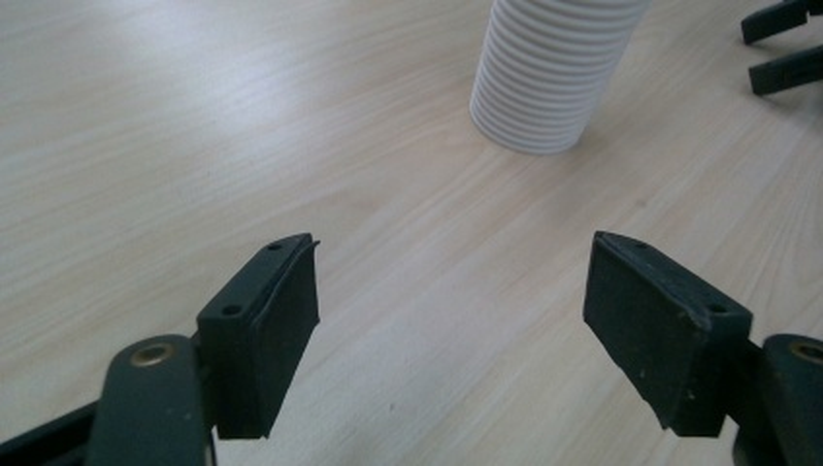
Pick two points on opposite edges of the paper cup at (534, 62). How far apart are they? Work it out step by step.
True size ≈ 6.6 cm
Edge pixels: (484, 50), (606, 81)
Size in the image = √((606 - 484)² + (81 - 50)²) = 126 px
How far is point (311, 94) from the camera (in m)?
0.263
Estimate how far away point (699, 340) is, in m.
0.066
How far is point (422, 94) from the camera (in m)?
0.274
